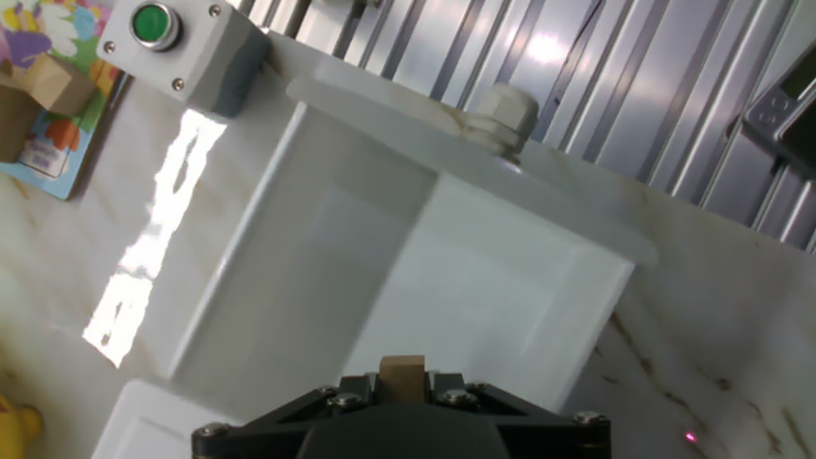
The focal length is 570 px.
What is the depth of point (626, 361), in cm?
41.0
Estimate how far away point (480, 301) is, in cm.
31.1
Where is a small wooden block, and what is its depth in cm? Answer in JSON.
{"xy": [58, 84], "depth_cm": 40.4}
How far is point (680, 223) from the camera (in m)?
0.406
